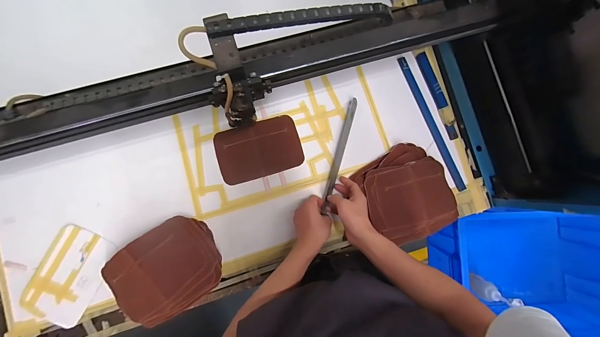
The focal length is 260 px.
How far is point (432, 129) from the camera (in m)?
0.646
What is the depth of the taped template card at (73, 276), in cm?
56.6
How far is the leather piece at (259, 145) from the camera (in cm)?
62.3
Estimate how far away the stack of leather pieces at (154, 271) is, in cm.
54.6
